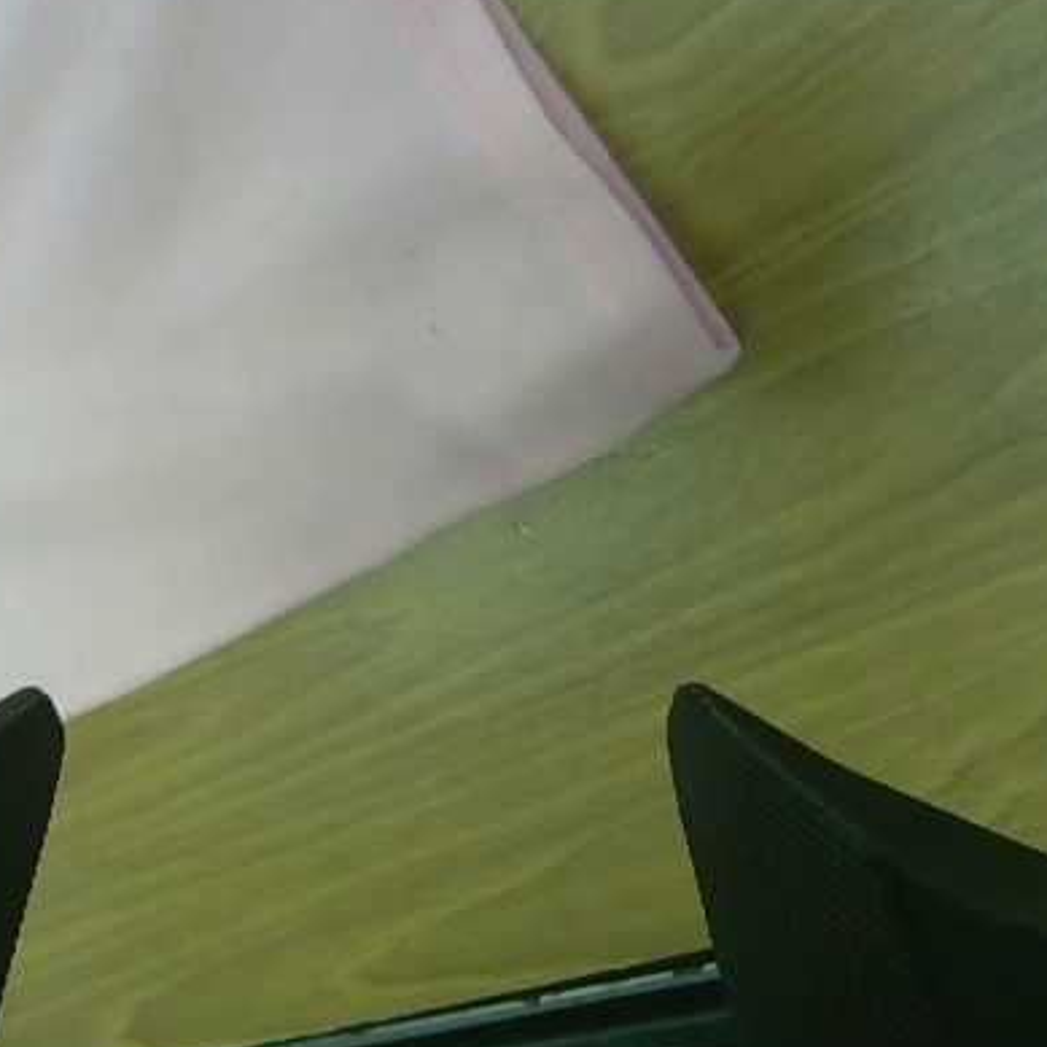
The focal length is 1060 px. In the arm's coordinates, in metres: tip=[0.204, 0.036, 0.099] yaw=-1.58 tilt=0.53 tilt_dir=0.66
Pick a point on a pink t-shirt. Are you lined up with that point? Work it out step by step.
Pink t-shirt: pixel (17, 327)
Where the gripper would land: (509, 491)
Error right in the picture ≈ -0.117 m
Error up in the picture ≈ 0.026 m
Picture right, in the arm's axes = (cos(yaw), sin(yaw)) = (cos(-1.58), sin(-1.58)) = (-0.009, -1.000)
Picture up, in the arm's axes = (-sin(yaw), cos(yaw)) = (1.000, -0.009)
Move = error right × picture right + error up × picture up = -0.117 × (-0.009, -1.000) + 0.026 × (1.000, -0.009) = (0.027, 0.117) m
New position = tip + move = (0.204, 0.036) + (0.027, 0.117) = (0.231, 0.153) m
Distance to move = √(0.027² + 0.117²) = 0.120 m
Lined up (within 0.02 m)? 0.120 ≥ 0.02, so no
